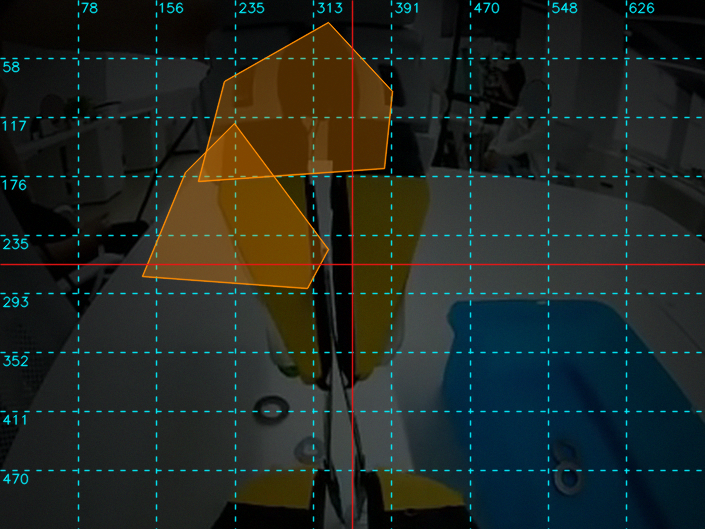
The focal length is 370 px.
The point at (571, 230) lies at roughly 482 millimeters from the camera.
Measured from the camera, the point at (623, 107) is 3373 millimeters away.
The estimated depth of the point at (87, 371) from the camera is 185 millimeters.
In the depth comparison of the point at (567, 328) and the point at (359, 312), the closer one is the point at (359, 312).
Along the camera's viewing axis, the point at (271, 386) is 194 millimeters out.
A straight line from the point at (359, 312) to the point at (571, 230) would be 528 millimeters long.
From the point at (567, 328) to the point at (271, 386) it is 187 millimeters.
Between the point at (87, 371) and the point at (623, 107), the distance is 5266 millimeters.
